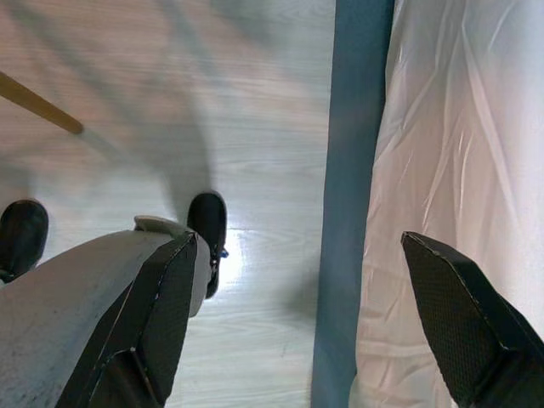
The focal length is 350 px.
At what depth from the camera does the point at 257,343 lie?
62.8 cm

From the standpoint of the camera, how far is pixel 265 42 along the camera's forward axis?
0.602 m

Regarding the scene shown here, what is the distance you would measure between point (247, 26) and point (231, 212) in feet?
1.059

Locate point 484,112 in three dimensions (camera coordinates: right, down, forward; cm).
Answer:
(14.4, -5.9, 23.3)

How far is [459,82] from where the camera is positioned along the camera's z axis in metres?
0.257

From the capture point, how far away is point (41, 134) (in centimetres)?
54.5

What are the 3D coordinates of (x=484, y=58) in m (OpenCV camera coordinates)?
(0.146, -0.098, 0.236)

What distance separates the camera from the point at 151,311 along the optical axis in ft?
0.244

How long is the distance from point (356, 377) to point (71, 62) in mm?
612

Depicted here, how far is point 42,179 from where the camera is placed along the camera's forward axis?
1.799 ft

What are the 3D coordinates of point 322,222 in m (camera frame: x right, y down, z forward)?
(0.092, 0.041, 0.633)

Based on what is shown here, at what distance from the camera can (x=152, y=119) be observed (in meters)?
0.574

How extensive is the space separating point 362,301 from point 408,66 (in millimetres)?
253

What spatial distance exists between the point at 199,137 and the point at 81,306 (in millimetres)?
487

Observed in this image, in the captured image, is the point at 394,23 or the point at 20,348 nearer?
the point at 20,348

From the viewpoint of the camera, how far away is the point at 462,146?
0.251 m

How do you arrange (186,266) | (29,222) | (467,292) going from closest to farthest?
1. (467,292)
2. (186,266)
3. (29,222)

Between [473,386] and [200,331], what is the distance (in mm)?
596

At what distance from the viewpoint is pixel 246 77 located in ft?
1.963

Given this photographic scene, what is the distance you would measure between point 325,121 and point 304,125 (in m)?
0.040

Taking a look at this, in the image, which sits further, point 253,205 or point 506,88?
point 253,205

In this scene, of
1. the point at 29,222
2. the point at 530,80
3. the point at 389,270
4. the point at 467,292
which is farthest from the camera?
the point at 29,222

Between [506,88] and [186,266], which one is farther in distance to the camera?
[506,88]
